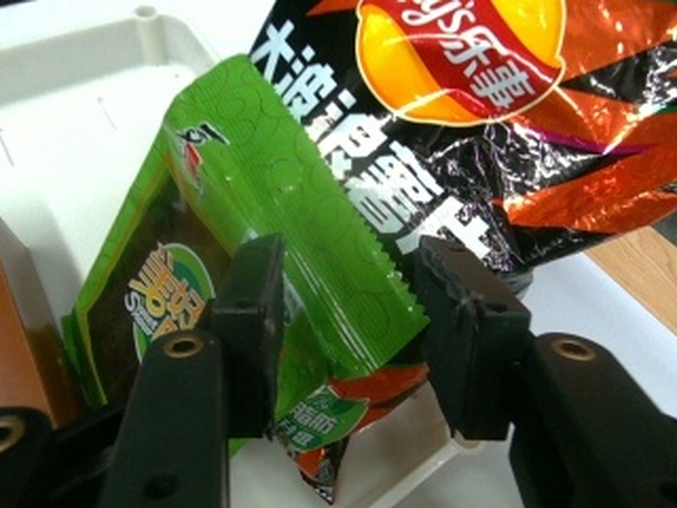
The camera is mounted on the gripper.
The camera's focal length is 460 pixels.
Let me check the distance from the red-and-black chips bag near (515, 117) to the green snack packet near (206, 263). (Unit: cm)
10.0 centimeters
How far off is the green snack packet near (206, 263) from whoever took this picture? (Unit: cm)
14.1 centimeters
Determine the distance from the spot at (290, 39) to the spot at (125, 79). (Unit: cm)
21.2 centimeters
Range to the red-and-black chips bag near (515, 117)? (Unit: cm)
13.3 centimeters
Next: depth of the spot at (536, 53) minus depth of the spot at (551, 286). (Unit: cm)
-15.1 centimeters
